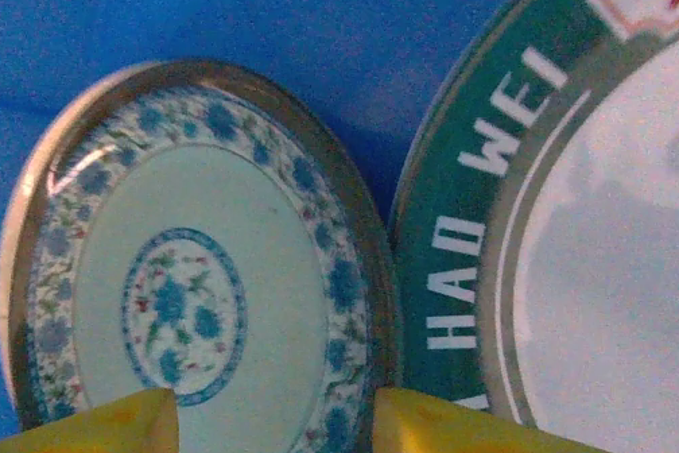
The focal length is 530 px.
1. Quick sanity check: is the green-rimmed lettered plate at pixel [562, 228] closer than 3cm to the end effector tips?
No
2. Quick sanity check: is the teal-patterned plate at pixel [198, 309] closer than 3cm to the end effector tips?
No
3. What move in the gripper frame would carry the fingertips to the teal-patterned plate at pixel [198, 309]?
2.2cm left; 2.0cm down; 6.0cm forward
